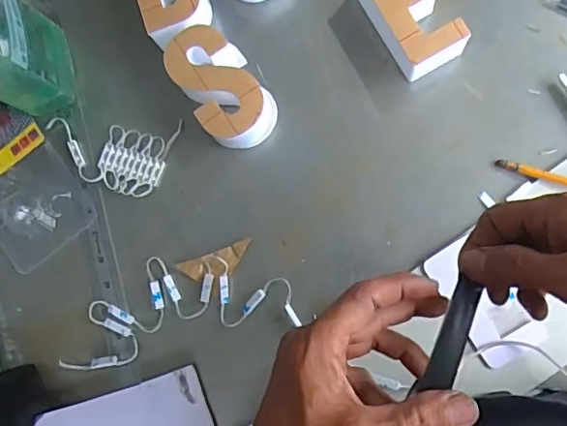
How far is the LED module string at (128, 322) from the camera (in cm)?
50.9
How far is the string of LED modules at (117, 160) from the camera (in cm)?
53.6
